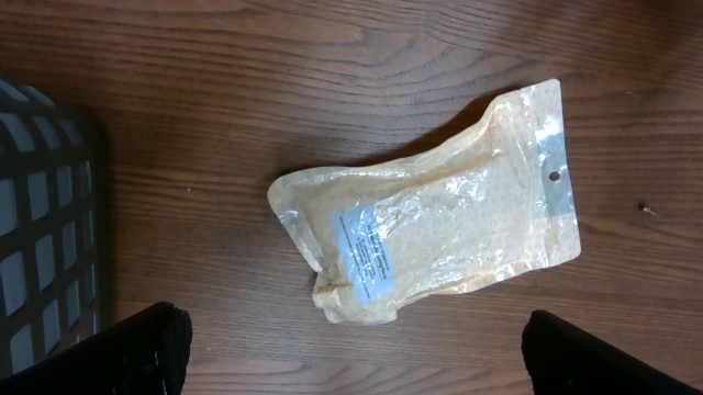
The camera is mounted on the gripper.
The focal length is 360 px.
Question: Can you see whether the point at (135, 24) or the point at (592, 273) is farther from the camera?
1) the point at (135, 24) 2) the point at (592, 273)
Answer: 2)

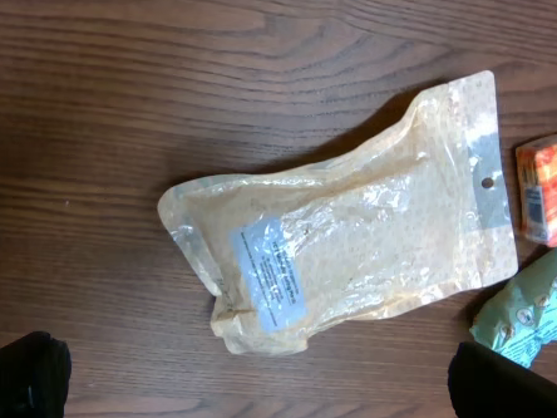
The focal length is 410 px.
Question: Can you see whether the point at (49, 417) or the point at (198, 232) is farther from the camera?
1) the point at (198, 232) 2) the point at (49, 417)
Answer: 1)

